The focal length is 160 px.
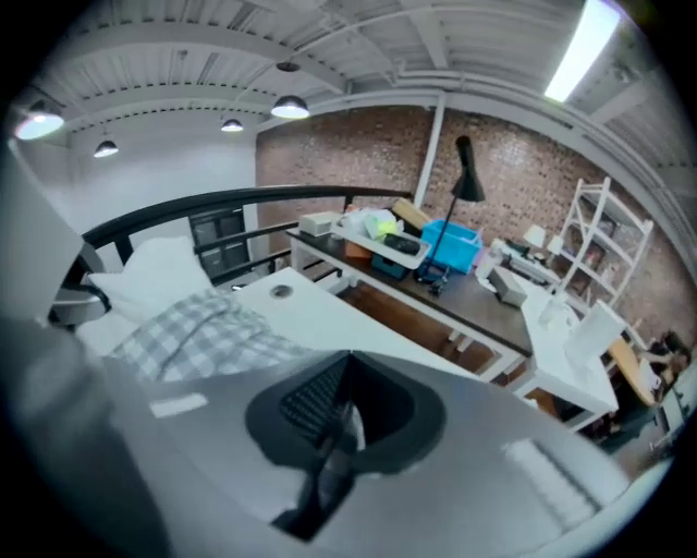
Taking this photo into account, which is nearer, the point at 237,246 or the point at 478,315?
the point at 478,315

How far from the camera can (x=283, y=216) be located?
15.740 feet

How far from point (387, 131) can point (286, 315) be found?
3.203 meters

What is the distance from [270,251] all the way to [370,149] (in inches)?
199.97

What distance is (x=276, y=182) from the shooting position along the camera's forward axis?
4.549m

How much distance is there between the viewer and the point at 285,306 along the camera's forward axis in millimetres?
399

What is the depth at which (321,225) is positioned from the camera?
0.831 metres

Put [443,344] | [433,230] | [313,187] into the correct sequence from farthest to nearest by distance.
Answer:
[443,344], [313,187], [433,230]

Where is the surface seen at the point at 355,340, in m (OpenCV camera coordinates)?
(0.013, 0.148, 0.342)

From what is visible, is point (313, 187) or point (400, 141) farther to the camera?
point (400, 141)

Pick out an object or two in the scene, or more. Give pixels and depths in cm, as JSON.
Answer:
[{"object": "blue box", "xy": [449, 245], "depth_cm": 71.4}, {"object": "black lamp", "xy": [464, 184], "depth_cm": 46.1}]

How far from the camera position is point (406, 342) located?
1.137 feet

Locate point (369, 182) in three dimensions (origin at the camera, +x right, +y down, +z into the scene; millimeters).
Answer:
(370, -1653, 2798)

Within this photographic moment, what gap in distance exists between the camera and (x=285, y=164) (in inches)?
157.55

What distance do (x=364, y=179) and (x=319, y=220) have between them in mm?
2532

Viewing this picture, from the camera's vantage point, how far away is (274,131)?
3820mm

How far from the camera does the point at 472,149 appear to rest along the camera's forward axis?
336mm

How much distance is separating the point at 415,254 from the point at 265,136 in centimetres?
645.9
